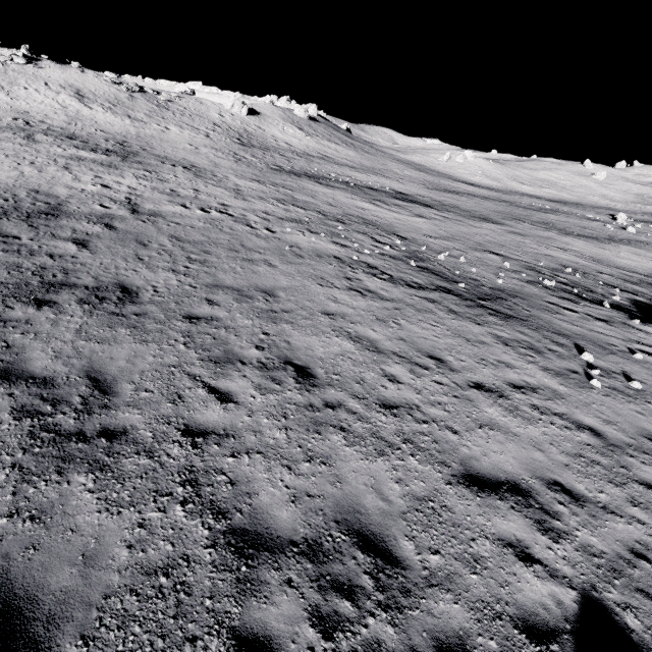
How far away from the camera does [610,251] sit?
30469 millimetres

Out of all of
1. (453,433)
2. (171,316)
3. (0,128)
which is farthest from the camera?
(0,128)

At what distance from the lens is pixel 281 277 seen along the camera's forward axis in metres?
12.4

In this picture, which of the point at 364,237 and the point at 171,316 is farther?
the point at 364,237

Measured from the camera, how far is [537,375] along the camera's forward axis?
9.67 metres

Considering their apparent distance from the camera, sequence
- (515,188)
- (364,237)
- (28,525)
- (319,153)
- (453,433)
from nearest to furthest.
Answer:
(28,525), (453,433), (364,237), (319,153), (515,188)

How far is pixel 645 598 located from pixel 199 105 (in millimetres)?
65965

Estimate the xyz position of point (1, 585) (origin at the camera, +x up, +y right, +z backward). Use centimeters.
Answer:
(-291, -364, -366)

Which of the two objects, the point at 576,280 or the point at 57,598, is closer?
the point at 57,598

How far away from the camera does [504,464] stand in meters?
6.65

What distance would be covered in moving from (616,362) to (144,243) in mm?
17846

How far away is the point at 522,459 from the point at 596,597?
92.7 inches

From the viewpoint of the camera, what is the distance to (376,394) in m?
7.74

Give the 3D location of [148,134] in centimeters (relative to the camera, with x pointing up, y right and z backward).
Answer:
(2053, -1910, -3503)

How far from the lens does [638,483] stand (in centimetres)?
682

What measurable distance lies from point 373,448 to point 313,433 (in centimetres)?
121

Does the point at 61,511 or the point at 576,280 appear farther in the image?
the point at 576,280

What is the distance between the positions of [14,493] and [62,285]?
6791 millimetres

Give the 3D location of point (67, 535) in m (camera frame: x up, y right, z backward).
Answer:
(-2.69, -3.32, -4.19)

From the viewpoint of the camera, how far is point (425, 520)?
5316 mm

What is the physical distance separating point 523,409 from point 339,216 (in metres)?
17.6

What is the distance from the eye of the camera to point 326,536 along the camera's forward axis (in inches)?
190

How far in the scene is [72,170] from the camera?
771 inches
